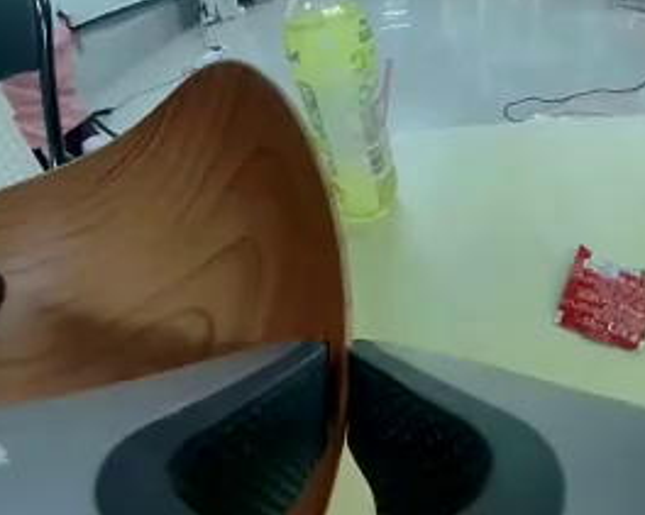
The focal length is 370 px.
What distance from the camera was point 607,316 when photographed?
0.209 metres

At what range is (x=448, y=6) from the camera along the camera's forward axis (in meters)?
1.841

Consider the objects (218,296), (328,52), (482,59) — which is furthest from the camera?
(482,59)

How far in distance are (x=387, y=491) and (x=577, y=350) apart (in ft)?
0.574

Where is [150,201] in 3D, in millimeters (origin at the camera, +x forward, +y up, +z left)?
(167, 24, 82)

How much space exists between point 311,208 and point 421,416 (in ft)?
0.248

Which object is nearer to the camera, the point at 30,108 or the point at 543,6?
the point at 30,108

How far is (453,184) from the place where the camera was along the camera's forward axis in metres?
0.323

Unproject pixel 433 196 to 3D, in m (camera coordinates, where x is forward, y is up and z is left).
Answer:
(0.322, 0.053, -0.100)

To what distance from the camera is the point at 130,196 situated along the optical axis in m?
0.169

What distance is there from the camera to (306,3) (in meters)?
0.191

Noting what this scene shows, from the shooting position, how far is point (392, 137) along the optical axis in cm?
38.8

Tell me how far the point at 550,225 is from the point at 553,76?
1.245 meters

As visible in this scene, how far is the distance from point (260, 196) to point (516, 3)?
2399 millimetres

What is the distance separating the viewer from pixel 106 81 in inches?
98.44

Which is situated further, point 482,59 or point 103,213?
point 482,59

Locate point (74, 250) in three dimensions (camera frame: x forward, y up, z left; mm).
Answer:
(177, -2, 129)

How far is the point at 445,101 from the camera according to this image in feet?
3.841

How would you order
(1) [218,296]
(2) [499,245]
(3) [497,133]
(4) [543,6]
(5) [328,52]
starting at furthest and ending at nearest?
(4) [543,6] → (3) [497,133] → (2) [499,245] → (5) [328,52] → (1) [218,296]

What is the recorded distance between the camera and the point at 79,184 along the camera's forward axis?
170 millimetres

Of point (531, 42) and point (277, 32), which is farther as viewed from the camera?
point (277, 32)

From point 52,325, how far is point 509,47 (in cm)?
176.1

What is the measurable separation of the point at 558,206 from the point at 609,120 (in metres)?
0.152
